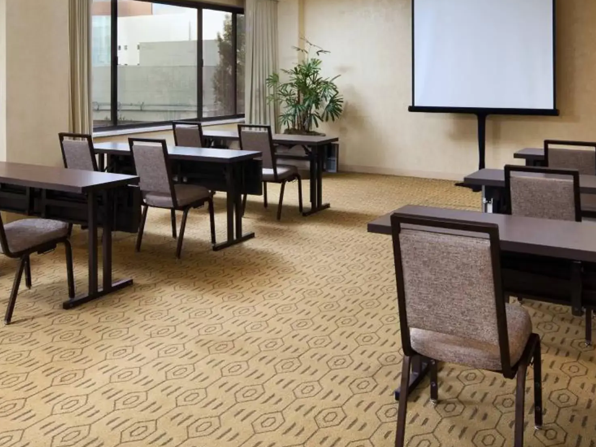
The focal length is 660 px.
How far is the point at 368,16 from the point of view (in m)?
9.74

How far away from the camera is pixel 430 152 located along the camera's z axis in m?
9.62

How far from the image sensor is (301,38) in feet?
33.8

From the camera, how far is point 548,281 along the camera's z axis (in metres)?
2.77

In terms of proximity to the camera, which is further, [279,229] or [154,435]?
[279,229]

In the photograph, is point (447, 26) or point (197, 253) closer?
point (197, 253)

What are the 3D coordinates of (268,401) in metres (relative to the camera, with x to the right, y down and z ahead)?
(-0.13, 0.80, 3.09)

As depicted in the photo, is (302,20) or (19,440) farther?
(302,20)

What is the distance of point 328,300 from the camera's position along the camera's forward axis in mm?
4472

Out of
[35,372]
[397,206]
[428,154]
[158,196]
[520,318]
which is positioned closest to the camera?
[520,318]

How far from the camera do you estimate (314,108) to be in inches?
389

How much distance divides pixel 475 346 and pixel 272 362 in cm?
137

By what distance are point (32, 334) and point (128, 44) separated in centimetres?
543

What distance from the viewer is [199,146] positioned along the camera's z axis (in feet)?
23.3

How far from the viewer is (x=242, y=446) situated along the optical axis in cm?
272

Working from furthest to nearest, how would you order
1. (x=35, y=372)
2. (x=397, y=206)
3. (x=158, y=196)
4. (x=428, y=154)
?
(x=428, y=154) > (x=397, y=206) > (x=158, y=196) > (x=35, y=372)

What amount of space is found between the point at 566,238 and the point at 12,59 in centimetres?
520

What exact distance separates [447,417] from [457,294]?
826 mm

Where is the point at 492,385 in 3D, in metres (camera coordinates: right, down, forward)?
(0.93, 0.76, 3.18)

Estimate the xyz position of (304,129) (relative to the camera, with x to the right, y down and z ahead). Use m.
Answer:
(0.11, -1.44, 9.88)

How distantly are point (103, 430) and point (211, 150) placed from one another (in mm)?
3872

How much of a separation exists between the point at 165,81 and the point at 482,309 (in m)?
7.53

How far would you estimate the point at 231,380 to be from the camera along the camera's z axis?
10.8 ft
